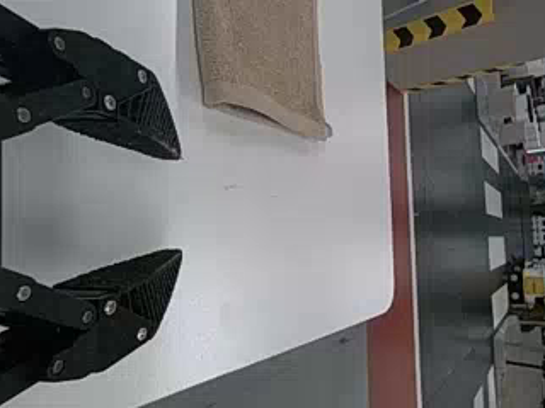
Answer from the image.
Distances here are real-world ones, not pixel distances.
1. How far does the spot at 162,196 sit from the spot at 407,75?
2.73 m
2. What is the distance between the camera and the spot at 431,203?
3.41 m
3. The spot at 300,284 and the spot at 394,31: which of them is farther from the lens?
the spot at 394,31
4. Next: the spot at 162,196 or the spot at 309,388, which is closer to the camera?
the spot at 162,196
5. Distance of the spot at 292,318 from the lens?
0.34 m
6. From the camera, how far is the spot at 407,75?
2.59 m
